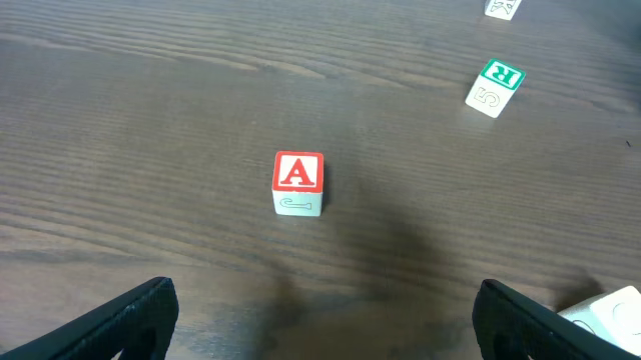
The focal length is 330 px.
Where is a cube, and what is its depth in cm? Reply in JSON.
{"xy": [606, 314], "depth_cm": 16.0}
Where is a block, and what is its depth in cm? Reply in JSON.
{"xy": [296, 186], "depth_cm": 19.2}
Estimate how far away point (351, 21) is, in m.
0.343
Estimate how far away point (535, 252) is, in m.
0.210
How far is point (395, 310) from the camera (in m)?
0.187
